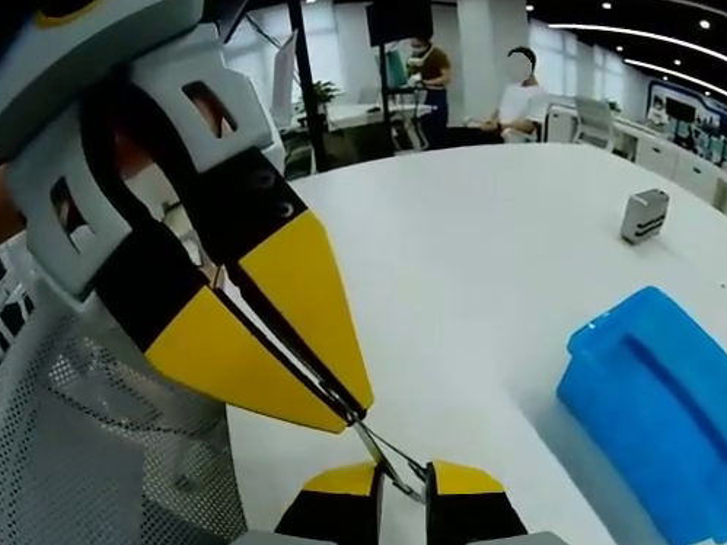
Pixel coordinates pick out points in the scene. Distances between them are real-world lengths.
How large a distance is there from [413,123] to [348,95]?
2067mm

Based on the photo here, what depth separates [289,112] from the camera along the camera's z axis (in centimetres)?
66.4

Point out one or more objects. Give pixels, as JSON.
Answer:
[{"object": "tweezers", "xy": [378, 453]}]

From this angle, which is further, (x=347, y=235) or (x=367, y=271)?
(x=347, y=235)

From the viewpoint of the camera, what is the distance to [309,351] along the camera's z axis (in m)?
0.065

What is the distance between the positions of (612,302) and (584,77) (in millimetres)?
5398

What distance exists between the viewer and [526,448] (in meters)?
0.144

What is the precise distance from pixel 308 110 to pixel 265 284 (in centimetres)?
84.1

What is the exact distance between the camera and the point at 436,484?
0.073m

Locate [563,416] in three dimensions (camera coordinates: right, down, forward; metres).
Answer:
(0.129, 0.092, 0.154)

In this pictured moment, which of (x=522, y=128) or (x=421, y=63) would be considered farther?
(x=421, y=63)

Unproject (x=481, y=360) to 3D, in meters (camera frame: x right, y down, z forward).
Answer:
(0.085, 0.064, 0.206)

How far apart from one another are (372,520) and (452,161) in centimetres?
67.5

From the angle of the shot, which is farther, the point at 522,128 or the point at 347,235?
the point at 522,128

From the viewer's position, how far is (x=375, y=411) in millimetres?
187

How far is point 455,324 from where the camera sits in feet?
0.788

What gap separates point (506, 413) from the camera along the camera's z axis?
0.167 meters

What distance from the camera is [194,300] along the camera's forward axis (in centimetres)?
5.7
